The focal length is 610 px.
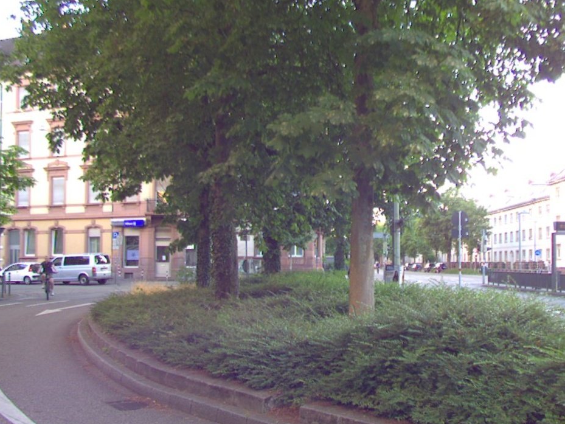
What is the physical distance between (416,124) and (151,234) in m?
37.9

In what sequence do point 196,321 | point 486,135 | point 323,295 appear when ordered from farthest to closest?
point 323,295, point 196,321, point 486,135

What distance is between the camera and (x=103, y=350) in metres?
9.86

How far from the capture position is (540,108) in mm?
9921

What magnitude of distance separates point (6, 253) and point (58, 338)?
128ft

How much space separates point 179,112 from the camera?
33.8 ft

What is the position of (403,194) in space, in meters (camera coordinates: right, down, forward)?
(1.57, -0.21, 7.75)

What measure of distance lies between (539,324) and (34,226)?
155 ft

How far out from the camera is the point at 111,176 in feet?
61.2

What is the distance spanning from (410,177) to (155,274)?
37.3m

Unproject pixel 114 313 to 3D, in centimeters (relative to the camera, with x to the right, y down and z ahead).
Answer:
(-333, 197, 1219)

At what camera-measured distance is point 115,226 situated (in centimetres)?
4118

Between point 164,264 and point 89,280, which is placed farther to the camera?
point 164,264

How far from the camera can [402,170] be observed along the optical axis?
7704 mm

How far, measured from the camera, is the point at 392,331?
16.8ft

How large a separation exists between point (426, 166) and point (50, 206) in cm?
4379

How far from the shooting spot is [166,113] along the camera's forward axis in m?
10.9

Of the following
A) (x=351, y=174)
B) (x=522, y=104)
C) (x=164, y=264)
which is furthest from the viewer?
(x=164, y=264)

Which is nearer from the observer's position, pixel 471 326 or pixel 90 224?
pixel 471 326

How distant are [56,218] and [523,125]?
142 feet

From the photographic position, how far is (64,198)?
46.3 m

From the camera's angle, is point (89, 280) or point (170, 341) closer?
point (170, 341)

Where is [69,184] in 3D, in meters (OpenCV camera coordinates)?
(-15.69, -1.97, 46.27)
